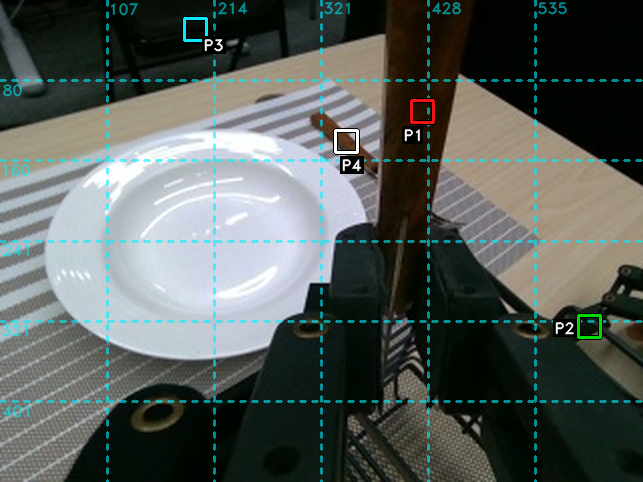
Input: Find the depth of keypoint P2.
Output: 273 mm.
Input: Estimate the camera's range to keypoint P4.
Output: 419 mm.
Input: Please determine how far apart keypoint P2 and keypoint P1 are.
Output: 272 mm.
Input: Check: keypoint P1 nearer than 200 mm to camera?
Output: Yep.
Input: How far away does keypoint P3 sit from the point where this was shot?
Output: 1070 mm.
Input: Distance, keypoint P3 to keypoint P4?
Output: 836 mm.
